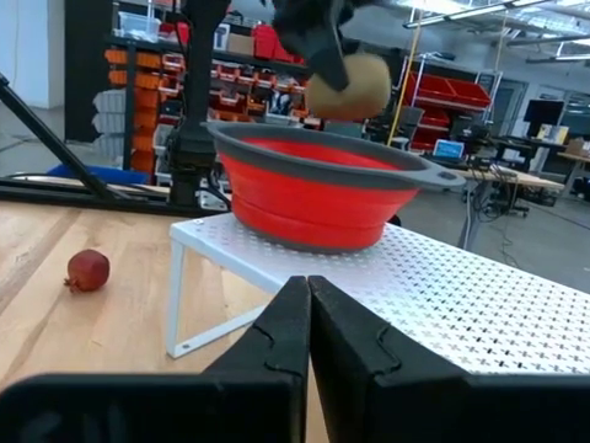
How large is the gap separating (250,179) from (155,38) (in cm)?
247.8

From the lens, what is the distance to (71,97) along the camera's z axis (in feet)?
12.78

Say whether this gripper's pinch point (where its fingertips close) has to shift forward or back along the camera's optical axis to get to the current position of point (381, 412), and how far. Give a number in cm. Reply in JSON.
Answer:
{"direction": "back", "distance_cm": 5.5}

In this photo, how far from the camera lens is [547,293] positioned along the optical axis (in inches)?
13.36

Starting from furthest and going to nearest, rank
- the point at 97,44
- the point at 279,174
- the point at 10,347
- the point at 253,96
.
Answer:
the point at 97,44, the point at 253,96, the point at 10,347, the point at 279,174

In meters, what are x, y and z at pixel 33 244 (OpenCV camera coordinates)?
(-0.371, 0.032, 0.533)

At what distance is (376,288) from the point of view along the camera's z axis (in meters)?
0.29

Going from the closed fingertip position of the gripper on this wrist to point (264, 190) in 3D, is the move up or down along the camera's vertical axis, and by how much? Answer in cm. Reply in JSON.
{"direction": "up", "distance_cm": 4.2}

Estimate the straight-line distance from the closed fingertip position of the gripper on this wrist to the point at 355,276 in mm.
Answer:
200

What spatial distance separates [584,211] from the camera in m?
5.63

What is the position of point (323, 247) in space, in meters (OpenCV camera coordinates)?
(0.022, 0.021, 0.322)

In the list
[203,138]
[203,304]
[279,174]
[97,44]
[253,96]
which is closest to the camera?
[279,174]

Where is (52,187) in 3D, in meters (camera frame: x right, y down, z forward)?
(-0.453, -0.063, 0.705)

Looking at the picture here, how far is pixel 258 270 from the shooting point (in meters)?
0.28

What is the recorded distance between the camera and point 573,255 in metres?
3.92

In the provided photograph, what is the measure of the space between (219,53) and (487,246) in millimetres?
2895

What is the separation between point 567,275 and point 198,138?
359.3 centimetres

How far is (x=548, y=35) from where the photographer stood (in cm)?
517.0

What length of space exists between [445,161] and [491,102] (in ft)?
9.88

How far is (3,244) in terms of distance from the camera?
51.6 centimetres

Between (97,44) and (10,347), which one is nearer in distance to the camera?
(10,347)

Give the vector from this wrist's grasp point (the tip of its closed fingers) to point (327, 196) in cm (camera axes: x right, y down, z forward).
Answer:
(2.0, -3.7, 17.5)

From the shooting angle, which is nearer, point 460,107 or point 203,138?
point 203,138

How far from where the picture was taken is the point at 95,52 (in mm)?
3712

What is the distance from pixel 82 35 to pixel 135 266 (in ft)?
13.48

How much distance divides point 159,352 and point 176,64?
2.23 m

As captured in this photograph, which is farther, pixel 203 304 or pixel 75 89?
pixel 75 89
